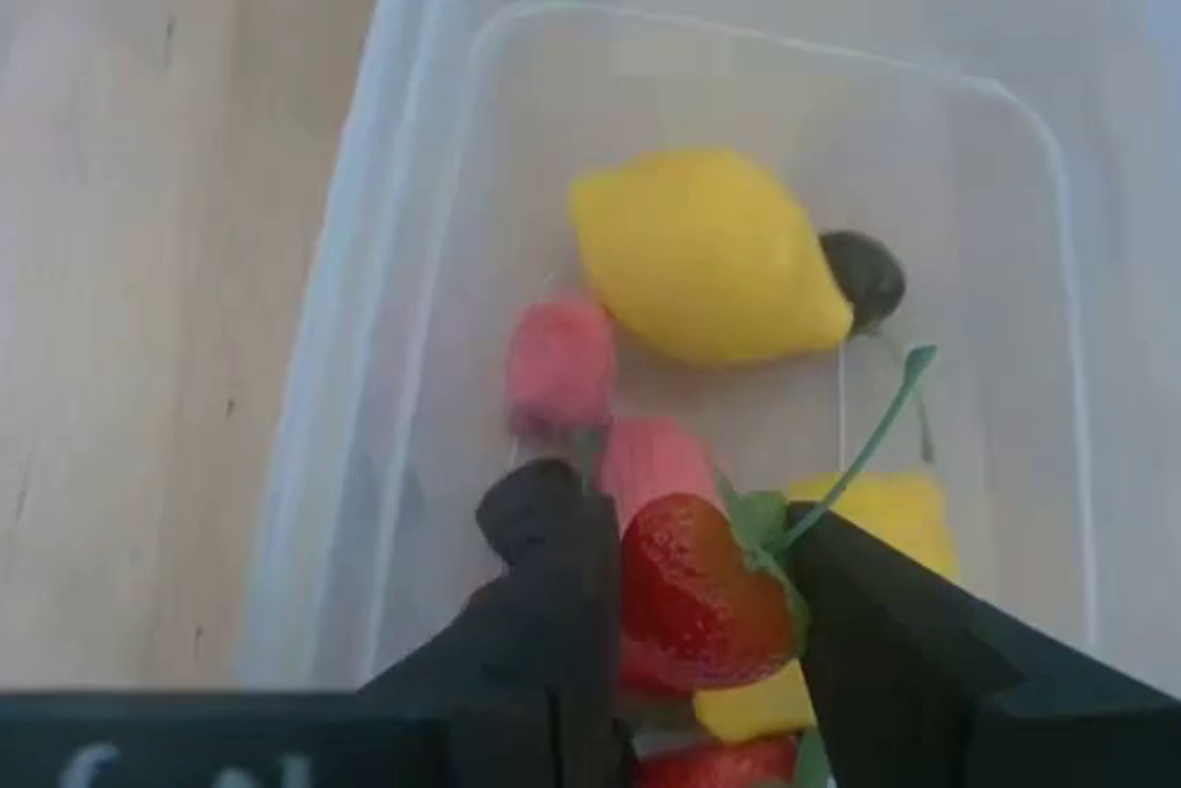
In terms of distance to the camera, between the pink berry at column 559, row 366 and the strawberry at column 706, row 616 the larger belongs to the pink berry.
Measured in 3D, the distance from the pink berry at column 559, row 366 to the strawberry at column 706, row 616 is 0.073 meters.
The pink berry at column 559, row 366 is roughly 0.022 meters across.
